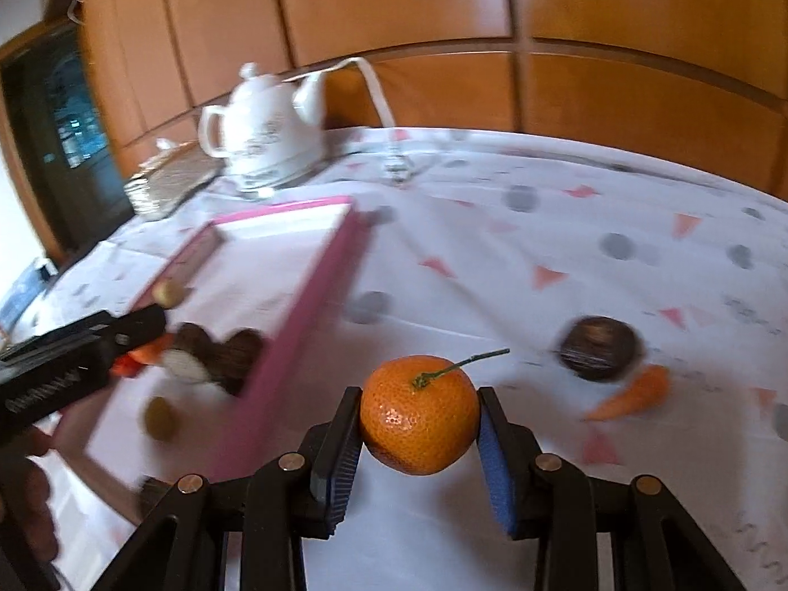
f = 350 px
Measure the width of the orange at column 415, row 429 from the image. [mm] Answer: 36
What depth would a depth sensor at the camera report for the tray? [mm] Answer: 284
